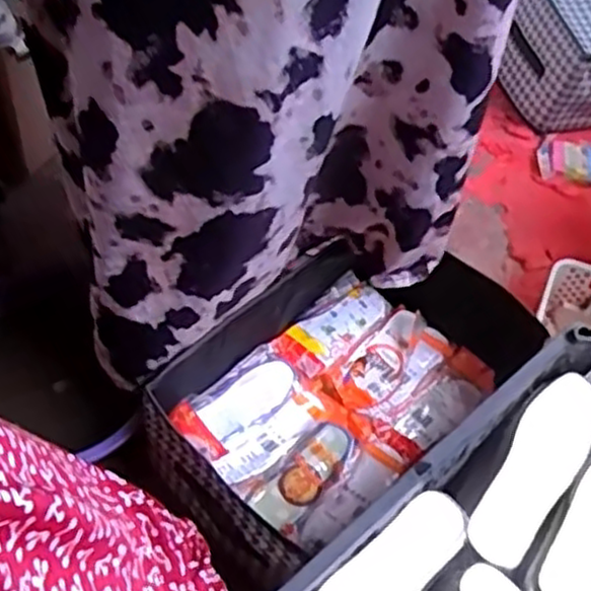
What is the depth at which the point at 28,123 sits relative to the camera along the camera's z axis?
1.177 meters

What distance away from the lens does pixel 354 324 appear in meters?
1.054

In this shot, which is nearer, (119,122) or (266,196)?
(119,122)

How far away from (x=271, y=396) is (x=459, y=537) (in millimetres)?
314

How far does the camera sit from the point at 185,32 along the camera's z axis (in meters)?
0.503

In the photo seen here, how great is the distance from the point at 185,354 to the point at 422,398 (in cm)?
34.8

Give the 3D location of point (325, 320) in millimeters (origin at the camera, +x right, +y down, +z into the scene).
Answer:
(42, 35, 1050)

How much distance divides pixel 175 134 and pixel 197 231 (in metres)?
0.118

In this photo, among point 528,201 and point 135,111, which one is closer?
point 135,111

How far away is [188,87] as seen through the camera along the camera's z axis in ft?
1.772

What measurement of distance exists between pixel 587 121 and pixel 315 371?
0.838 m

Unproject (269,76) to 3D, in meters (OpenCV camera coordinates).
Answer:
(-0.019, -0.159, 0.541)

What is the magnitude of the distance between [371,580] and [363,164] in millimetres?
411

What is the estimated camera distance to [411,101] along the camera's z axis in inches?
27.16

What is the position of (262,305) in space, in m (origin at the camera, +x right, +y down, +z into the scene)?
(-0.041, 0.012, 0.915)

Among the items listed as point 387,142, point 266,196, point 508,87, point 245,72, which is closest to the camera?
point 245,72

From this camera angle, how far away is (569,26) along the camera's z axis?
135.5 cm

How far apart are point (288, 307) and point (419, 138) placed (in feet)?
1.136

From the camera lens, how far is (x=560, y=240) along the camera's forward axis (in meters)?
1.285

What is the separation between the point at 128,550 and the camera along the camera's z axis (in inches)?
11.16

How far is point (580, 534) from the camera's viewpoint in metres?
0.751

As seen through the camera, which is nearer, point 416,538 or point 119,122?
point 119,122

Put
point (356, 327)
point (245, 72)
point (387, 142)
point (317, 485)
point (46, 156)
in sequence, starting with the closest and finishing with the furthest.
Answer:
1. point (245, 72)
2. point (387, 142)
3. point (317, 485)
4. point (356, 327)
5. point (46, 156)
